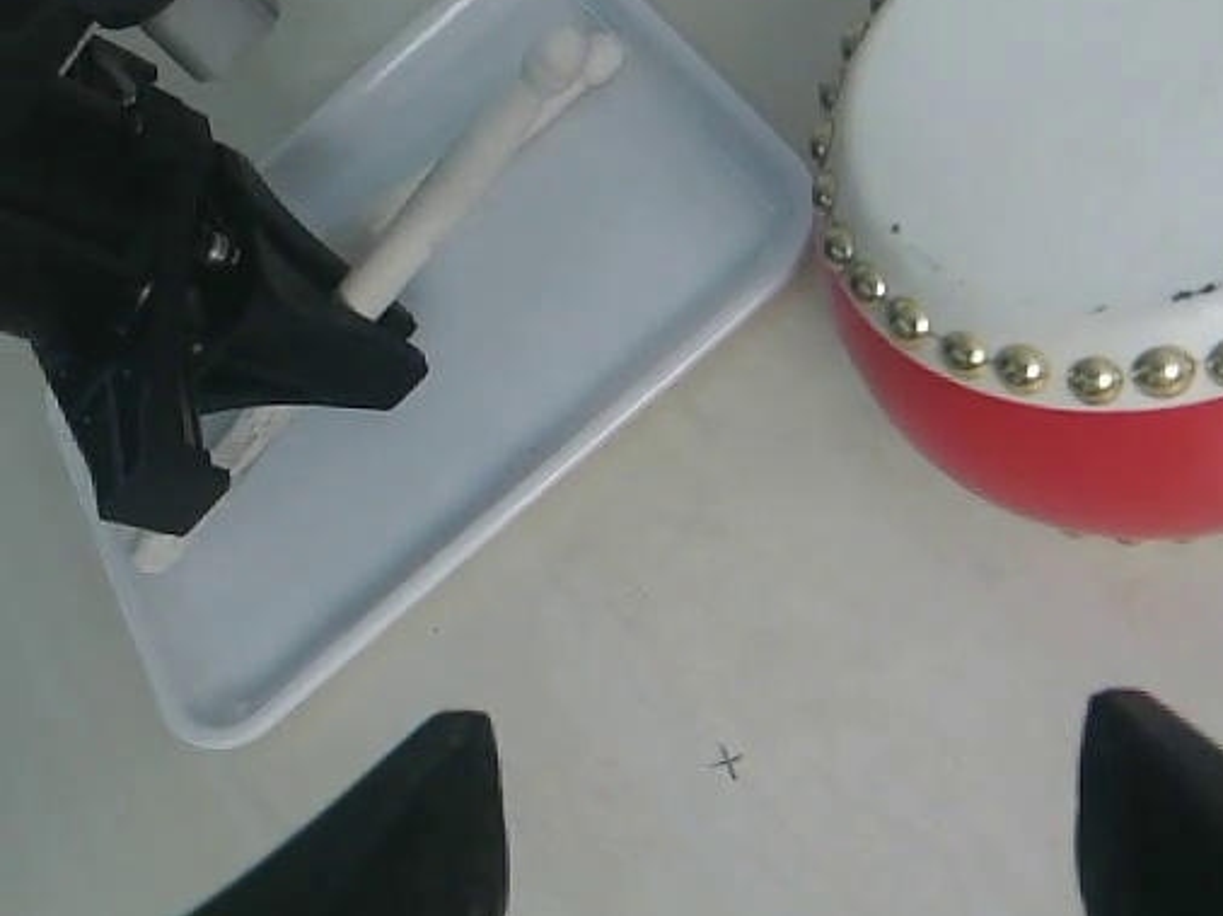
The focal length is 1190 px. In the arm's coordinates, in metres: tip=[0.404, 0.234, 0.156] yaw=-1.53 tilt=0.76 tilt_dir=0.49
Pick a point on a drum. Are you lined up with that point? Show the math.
Drum: pixel (1163, 192)
Spot straight below the gripper: (1049, 824)
Offset right in the image ~ 0.041 m
Offset up in the image ~ 0.101 m
Image right, in the arm's axes = (cos(yaw), sin(yaw)) = (cos(-1.53), sin(-1.53)) = (0.041, -0.999)
Image up, in the arm's axes = (-sin(yaw), cos(yaw)) = (0.999, 0.041)
Move = offset right * image right + offset up * image up = 0.041 * (0.041, -0.999) + 0.101 * (0.999, 0.041) = (0.103, -0.037) m
Target = tip + move = (0.404, 0.234) + (0.103, -0.037) = (0.507, 0.197) m
Distance to move = sqrt(0.103**2 + (-0.037)**2) = 0.109 m
Lined up (within 0.02 m)? 0.109 >= 0.02, so no
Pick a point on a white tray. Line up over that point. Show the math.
White tray: pixel (641, 228)
Spot straight below the gripper: (1049, 824)
Offset right in the image ~ -0.117 m
Offset up in the image ~ 0.180 m
Image right, in the arm's axes = (cos(yaw), sin(yaw)) = (cos(-1.53), sin(-1.53)) = (0.041, -0.999)
Image up, in the arm's axes = (-sin(yaw), cos(yaw)) = (0.999, 0.041)
Move = offset right * image right + offset up * image up = -0.117 * (0.041, -0.999) + 0.180 * (0.999, 0.041) = (0.175, 0.124) m
Target = tip + move = (0.404, 0.234) + (0.175, 0.124) = (0.579, 0.358) m
Distance to move = sqrt(0.175**2 + 0.124**2) = 0.214 m
Lined up before moving (within 0.02 m)? 0.214 >= 0.02, so no
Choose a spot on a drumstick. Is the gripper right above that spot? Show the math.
Drumstick: pixel (571, 64)
Spot straight below the gripper: (1049, 824)
Offset right in the image ~ -0.142 m
Offset up in the image ~ 0.243 m
Image right, in the arm's axes = (cos(yaw), sin(yaw)) = (cos(-1.53), sin(-1.53)) = (0.041, -0.999)
Image up, in the arm's axes = (-sin(yaw), cos(yaw)) = (0.999, 0.041)
Move = offset right * image right + offset up * image up = -0.142 * (0.041, -0.999) + 0.243 * (0.999, 0.041) = (0.237, 0.152) m
Target = tip + move = (0.404, 0.234) + (0.237, 0.152) = (0.641, 0.386) m
Distance to move = sqrt(0.237**2 + 0.152**2) = 0.282 m
Lined up (within 0.02 m)? 0.282 >= 0.02, so no
